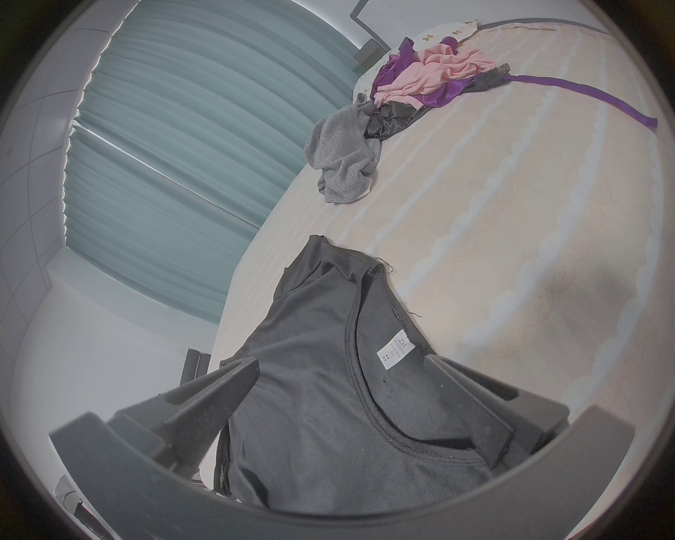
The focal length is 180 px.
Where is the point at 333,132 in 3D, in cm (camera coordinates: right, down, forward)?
(-0.6, -26.5, 29.9)

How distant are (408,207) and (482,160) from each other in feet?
0.337

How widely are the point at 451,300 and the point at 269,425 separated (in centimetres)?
29.3

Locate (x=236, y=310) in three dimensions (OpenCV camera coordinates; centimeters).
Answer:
(-42.3, 16.7, 69.7)

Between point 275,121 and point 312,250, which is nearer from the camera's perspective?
point 312,250

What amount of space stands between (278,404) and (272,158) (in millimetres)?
1528

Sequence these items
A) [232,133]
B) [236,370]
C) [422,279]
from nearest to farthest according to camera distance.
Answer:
[236,370] → [422,279] → [232,133]

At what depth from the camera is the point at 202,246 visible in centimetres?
152.6

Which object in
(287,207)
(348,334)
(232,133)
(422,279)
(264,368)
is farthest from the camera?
(232,133)

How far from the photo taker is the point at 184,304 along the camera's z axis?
1898 mm

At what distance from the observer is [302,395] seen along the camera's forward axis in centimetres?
19.2

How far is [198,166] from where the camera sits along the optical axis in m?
1.101

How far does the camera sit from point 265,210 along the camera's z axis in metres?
1.487

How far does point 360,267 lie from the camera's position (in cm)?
20.1

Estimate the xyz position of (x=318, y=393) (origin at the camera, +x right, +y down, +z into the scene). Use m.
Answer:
(-0.020, 0.135, 0.176)

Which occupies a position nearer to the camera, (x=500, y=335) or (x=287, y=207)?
(x=500, y=335)

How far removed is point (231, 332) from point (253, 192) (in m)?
1.194

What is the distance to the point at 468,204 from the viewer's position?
0.475 ft

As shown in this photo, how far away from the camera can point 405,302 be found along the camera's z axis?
159mm

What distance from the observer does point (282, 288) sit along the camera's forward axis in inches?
13.53

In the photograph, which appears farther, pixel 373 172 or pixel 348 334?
pixel 373 172

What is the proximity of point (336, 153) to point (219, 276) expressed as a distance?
1.997m

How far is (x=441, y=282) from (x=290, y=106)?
1.548 meters
